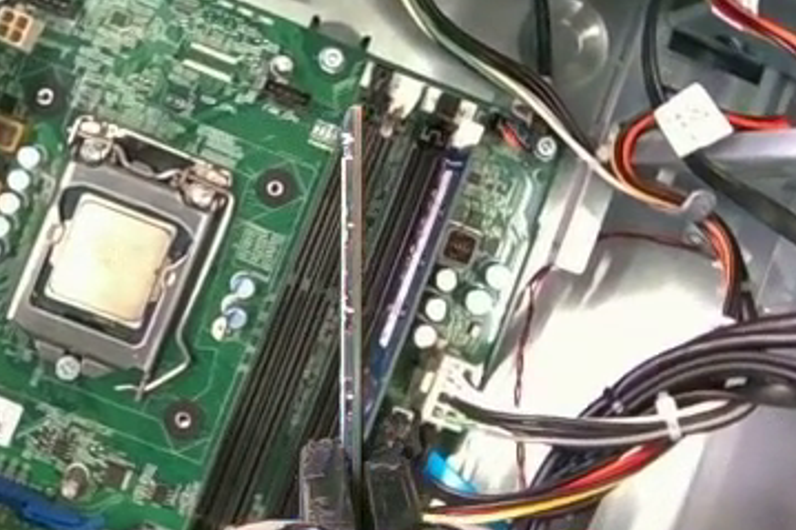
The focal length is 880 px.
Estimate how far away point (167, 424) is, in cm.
26.4
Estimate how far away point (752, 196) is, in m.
0.212
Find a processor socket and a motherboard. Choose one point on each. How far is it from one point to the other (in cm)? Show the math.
Processor socket: pixel (129, 240), depth ≈ 26.1 cm
Motherboard: pixel (9, 335), depth ≈ 26.4 cm
Difference in the image plane ≈ 4.7 cm
Depth difference = 26.4 - 26.1 = 0.3 cm
Straight-line distance = √(difference in the image plane² + depth difference²) = √(4.7² + 0.3²) = 4.7 cm
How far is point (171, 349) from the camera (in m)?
0.265
